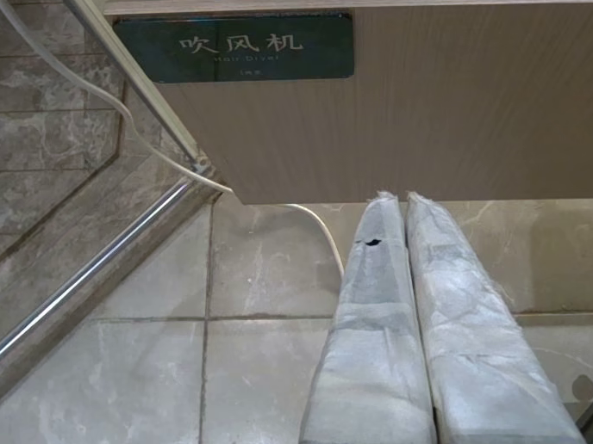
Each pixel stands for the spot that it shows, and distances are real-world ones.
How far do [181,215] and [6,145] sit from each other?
23.7 centimetres

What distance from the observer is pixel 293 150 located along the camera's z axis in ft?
1.193

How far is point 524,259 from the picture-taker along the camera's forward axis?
2.062ft

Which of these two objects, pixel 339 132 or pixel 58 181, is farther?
pixel 58 181

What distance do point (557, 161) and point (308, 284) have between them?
1.120 feet

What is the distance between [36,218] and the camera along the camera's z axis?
685mm

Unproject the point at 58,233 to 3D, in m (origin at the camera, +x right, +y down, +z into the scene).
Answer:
(-0.275, 0.014, 0.678)

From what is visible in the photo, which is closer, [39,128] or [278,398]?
[278,398]

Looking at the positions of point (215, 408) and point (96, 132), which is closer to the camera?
point (215, 408)

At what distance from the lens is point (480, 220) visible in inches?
25.47

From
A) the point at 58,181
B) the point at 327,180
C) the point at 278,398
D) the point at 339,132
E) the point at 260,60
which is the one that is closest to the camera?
the point at 260,60

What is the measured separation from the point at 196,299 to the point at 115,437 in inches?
6.76

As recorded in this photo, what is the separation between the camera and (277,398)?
2.013 ft

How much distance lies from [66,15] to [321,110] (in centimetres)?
58.2

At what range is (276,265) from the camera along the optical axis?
657 millimetres

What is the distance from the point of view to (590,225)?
24.84 inches

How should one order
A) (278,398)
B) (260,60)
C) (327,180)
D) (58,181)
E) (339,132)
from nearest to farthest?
(260,60), (339,132), (327,180), (278,398), (58,181)

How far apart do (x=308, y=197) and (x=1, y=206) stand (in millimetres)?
430

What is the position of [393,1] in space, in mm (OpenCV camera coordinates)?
(40, -90, 227)

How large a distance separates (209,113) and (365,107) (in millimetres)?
86

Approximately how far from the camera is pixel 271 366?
62.4 cm

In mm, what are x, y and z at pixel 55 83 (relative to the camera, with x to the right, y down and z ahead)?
(-289, -168, 710)

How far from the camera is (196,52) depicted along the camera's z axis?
10.02 inches
